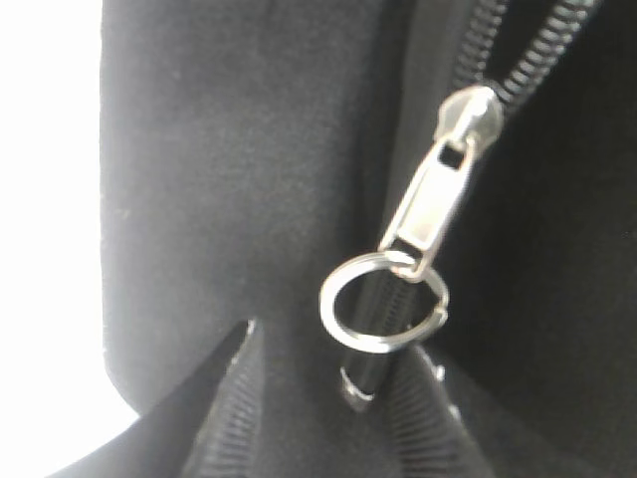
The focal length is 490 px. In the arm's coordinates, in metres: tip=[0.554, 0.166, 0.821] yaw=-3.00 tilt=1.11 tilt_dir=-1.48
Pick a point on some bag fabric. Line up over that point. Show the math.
Bag fabric: pixel (230, 179)
Spot straight below the gripper: (330, 357)
Gap right in the picture ≈ -0.027 m
Gap up in the picture ≈ 0.028 m
Picture right, in the arm's axes = (cos(yaw), sin(yaw)) = (cos(-3.00), sin(-3.00)) = (-0.990, -0.141)
Picture up, in the arm's axes = (-sin(yaw), cos(yaw)) = (0.141, -0.990)
Move = gap right · picture right + gap up · picture up = -0.027 · (-0.990, -0.141) + 0.028 · (0.141, -0.990) = (0.031, -0.024) m
Target = tip + move = (0.554, 0.166) + (0.031, -0.024) = (0.585, 0.142) m
Distance to move = √(0.031² + (-0.024)²) = 0.039 m
Lined up already (within 0.02 m)? 0.039 ≥ 0.02, so no
